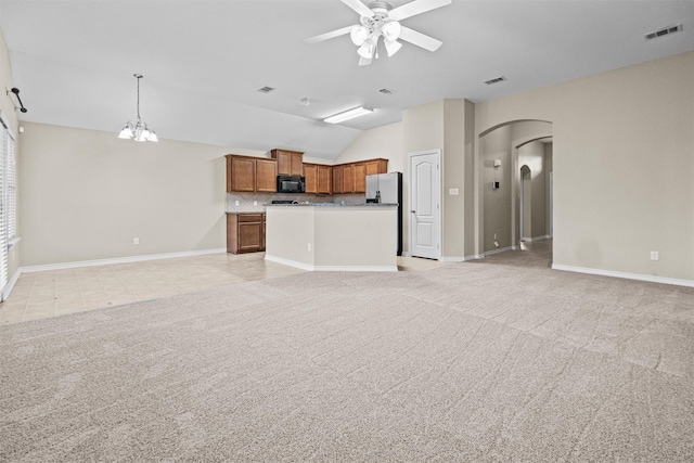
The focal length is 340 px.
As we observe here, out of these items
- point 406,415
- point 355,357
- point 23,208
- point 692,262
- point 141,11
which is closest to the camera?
point 406,415

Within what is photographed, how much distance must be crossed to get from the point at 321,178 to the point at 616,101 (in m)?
6.58

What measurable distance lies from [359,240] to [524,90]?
3.90 meters

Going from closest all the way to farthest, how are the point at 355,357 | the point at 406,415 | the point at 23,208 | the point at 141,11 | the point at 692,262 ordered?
the point at 406,415
the point at 355,357
the point at 141,11
the point at 692,262
the point at 23,208

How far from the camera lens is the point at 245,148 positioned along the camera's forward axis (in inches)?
328

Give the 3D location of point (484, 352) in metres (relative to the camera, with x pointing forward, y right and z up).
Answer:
(2.40, 0.96, -0.85)

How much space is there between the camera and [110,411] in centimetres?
170

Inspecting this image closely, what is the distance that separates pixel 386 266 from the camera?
5.49 meters

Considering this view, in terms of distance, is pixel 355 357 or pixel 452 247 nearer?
pixel 355 357

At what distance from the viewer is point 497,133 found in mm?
7531

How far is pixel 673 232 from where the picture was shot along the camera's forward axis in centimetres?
455

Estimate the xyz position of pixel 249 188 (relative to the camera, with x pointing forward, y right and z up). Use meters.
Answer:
(8.16, -2.32, 1.04)

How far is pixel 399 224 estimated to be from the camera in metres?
7.52

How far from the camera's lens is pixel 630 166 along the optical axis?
4.87m

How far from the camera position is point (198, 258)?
705 centimetres

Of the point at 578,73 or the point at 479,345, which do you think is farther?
the point at 578,73

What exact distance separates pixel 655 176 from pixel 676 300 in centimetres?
189

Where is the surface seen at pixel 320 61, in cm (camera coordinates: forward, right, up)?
(470, -37, 234)

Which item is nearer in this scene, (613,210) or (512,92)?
(613,210)

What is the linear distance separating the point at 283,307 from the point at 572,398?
2.51 m

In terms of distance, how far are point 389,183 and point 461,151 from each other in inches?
66.0

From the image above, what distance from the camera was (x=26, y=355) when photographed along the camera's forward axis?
7.72ft

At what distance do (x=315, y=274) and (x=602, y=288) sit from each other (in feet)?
12.4
